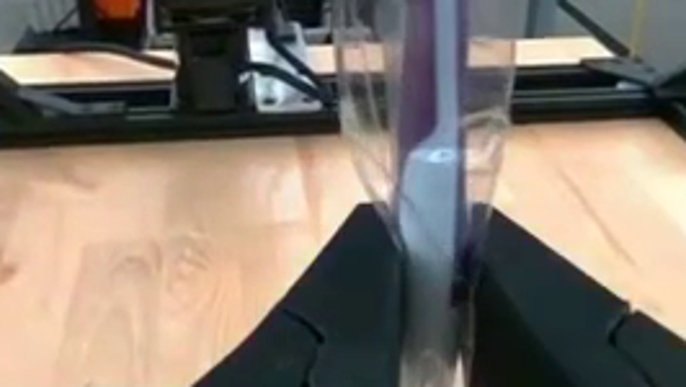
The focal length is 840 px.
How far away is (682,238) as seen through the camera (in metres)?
0.53

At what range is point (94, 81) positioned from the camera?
2.258 ft

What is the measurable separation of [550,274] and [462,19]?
2.7cm

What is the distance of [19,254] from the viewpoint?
19.59 inches

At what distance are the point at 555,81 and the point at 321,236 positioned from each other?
0.29m

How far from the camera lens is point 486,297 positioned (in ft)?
0.28

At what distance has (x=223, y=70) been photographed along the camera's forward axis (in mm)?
618

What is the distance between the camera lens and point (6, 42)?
9.420ft

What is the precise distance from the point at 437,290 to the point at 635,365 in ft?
0.09

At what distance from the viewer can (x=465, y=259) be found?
0.09 metres

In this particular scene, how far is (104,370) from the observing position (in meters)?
0.42

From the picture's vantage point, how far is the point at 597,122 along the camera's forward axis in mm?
667

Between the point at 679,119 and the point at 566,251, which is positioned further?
the point at 679,119

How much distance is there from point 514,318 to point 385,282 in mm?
13

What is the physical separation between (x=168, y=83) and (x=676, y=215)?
39.0 centimetres

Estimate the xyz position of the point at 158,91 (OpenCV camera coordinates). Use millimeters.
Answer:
(-145, -81, 649)

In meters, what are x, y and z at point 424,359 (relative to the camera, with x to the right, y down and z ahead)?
(0.009, 0.017, 0.091)

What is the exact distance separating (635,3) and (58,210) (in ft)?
11.60

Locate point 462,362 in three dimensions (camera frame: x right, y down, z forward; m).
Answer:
(0.013, 0.018, 0.094)
